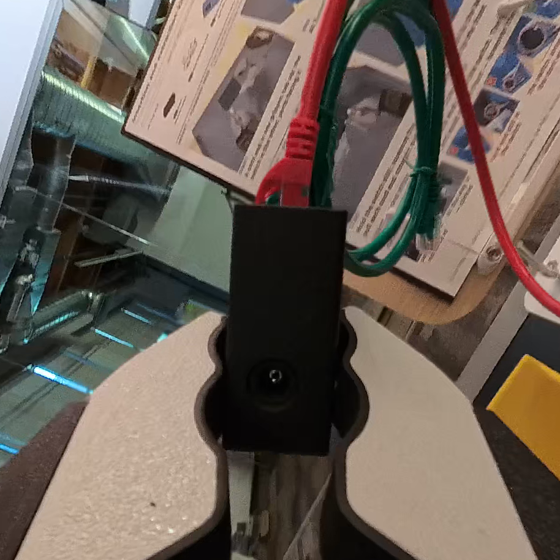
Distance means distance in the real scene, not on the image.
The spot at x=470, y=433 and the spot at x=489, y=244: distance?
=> 0.345 m
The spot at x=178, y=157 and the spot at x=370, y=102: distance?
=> 0.205 m
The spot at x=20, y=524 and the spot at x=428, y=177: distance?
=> 0.163 m
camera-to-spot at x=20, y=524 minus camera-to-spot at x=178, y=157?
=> -0.470 m
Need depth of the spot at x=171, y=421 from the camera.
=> 0.086 m
